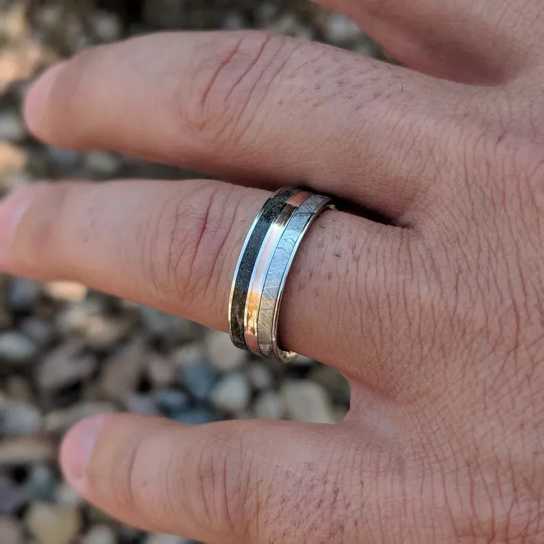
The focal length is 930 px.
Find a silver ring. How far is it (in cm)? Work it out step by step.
Pixel: (269, 270)
Opposite edges: (246, 348), (292, 189)
Size in the image = √((292 − 246)² + (348 − 189)²) = 166 px
Physical size ≈ 2.2 cm
Depth = focal length × physical size ÷ size in the image = 930 × 2.2 ÷ 166 = 12.3 cm
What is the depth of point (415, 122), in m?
0.128
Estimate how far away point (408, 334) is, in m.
0.123
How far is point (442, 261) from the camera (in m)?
0.123
